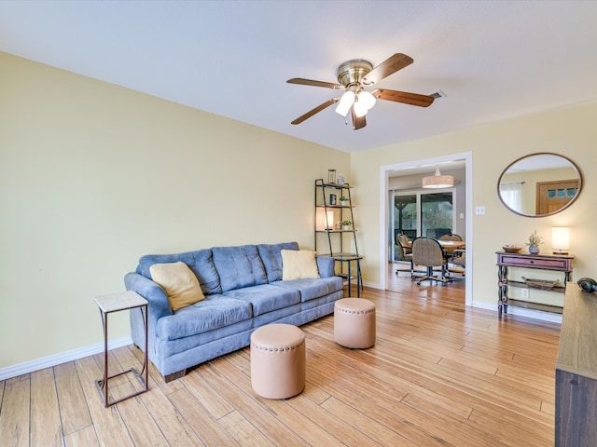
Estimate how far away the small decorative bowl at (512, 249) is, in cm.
343.9
